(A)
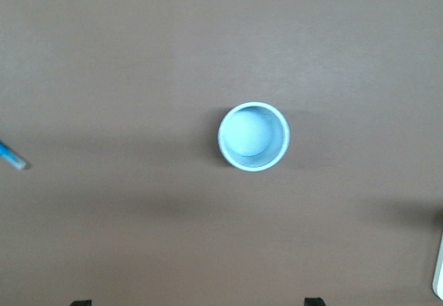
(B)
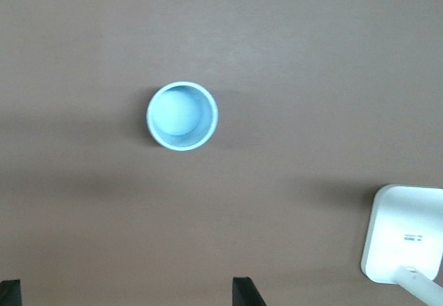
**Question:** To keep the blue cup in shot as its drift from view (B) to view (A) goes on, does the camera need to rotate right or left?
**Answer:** right

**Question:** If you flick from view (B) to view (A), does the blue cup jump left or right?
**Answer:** right

